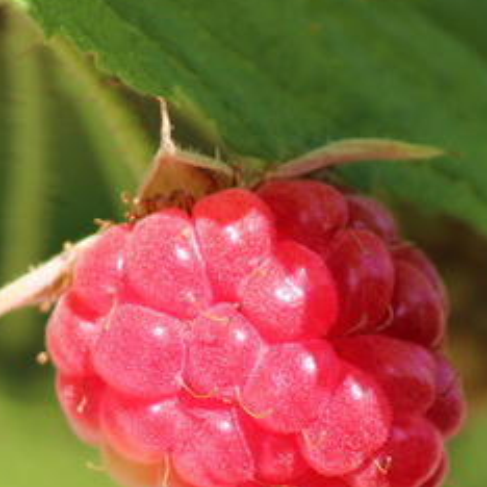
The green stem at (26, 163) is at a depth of 5 inches.
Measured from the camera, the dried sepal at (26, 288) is 4 inches away.
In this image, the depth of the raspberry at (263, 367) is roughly 4 inches.
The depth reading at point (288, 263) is 4 inches.
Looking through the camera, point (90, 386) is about 4 inches away.
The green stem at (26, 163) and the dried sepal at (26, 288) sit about 1 inch from each other.
